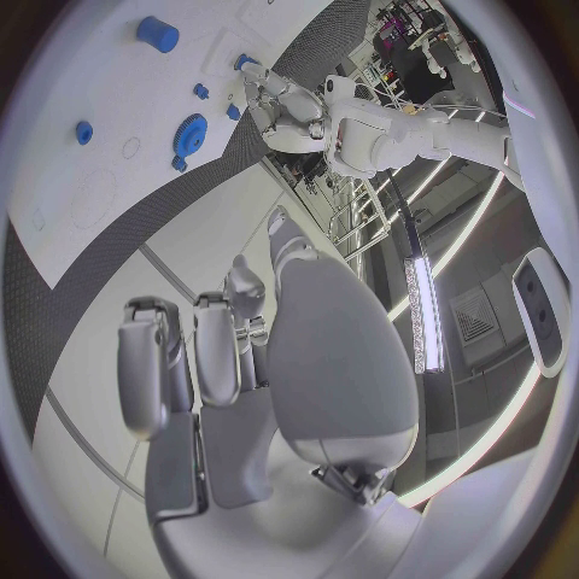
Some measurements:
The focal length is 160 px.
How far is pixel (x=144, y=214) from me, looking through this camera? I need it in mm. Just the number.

220

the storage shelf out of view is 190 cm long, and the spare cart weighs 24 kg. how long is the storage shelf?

190 cm

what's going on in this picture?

a fisheye view shows a grey robot hand up close, with another robot hand reaching toward small blue parts on a white surface and a room with bright strip lights behind.

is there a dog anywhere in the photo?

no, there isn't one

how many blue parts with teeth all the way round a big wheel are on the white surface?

there's one big toothed blue wheel.

